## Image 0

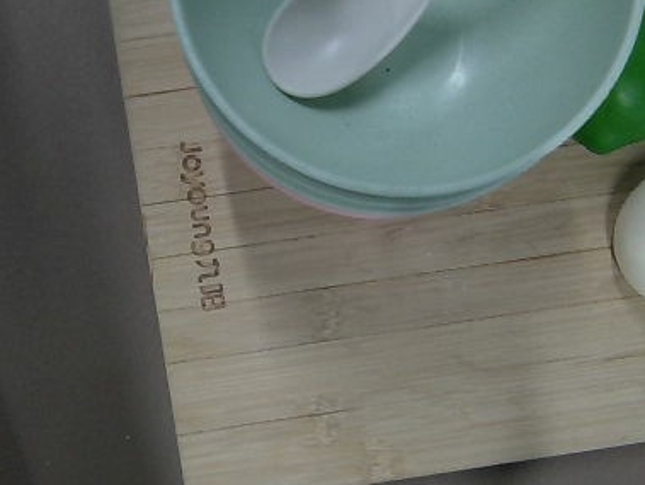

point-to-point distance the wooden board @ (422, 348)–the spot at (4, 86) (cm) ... 21
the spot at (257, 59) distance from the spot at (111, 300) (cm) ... 13
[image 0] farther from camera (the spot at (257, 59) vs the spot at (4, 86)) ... spot at (4, 86)
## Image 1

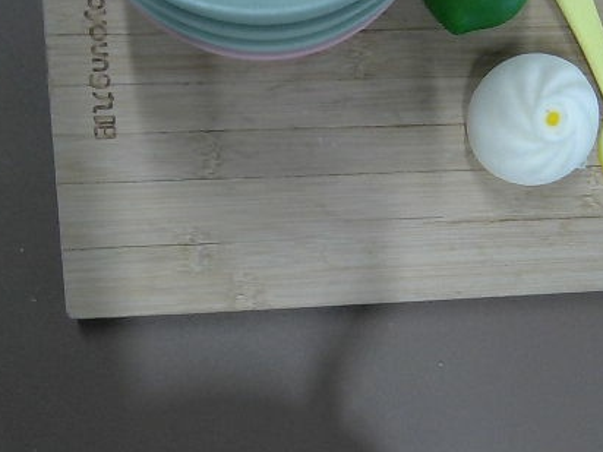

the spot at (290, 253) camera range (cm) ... 32
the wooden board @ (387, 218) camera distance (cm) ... 32
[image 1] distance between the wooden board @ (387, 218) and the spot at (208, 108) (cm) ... 10
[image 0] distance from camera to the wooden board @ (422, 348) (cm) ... 33
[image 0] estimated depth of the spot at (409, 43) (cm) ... 27
